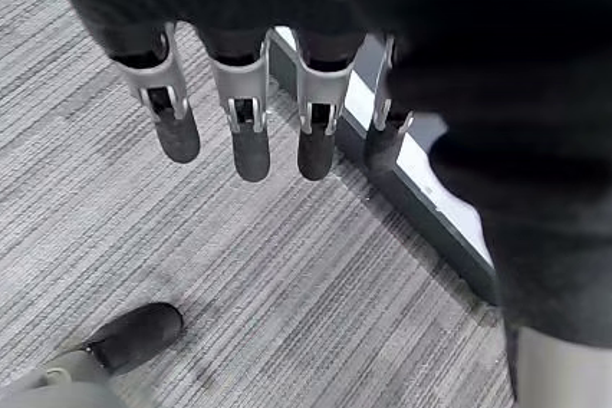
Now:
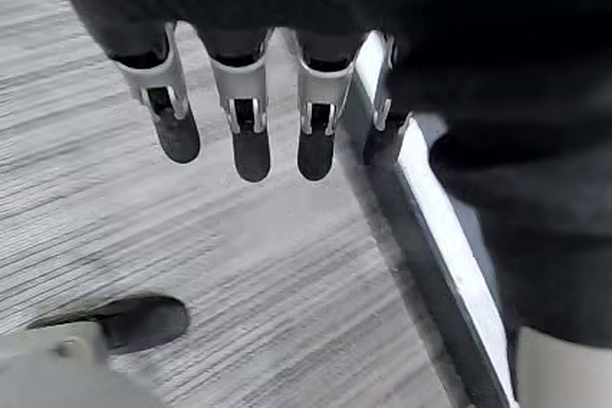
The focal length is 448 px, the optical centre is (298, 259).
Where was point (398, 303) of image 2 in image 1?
[381, 231]
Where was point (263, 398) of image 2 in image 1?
[279, 365]
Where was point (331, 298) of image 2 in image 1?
[312, 249]
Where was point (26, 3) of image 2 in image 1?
out of view
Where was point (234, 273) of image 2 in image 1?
[210, 259]
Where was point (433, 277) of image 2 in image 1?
[404, 196]
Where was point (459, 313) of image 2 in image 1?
[439, 223]
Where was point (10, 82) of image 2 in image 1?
out of view
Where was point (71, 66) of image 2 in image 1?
out of view
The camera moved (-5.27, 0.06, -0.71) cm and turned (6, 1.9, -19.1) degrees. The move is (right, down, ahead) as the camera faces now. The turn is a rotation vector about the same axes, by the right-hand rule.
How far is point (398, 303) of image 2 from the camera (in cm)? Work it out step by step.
In image 1: (381, 231)
Lens distortion: small
Corrected for the turn = (381, 231) rotated by (-6, -1.9, 19.1) degrees = (363, 303)
Parallax in x = 363 − 398 = -35 px
Pixels from centre = 363 − 298 = 65 px
Depth = (focal length × move right − pixels from centre × move ahead) / parallax = (448 × (-5.27) − 65 × (-0.71)) / (-35) = (-2360.96 − (-46.15)) / (-35) = -2314.81 / (-35) = 66.1 cm
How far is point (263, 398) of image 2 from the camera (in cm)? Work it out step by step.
In image 1: (279, 365)
Lens distortion: small
Corrected for the turn = (279, 365) rotated by (-6, -1.9, 19.1) degrees = (221, 400)
Parallax in x = 221 − 263 = -42 px
Pixels from centre = 221 − 298 = -77 px
Depth = (focal length × move right − pixels from centre × move ahead) / parallax = (448 × (-5.27) − (-77) × (-0.71)) / (-42) = (-2360.96 − 54.67) / (-42) = -2415.63 / (-42) = 57.5 cm
